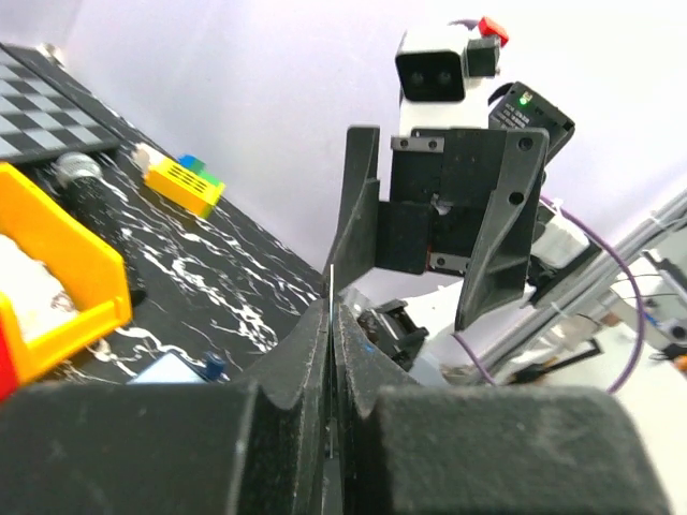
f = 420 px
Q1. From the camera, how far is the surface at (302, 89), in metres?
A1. 0.725 metres

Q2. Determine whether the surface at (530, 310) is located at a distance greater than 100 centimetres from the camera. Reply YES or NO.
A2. NO

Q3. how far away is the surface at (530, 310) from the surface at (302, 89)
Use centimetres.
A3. 57.4 centimetres

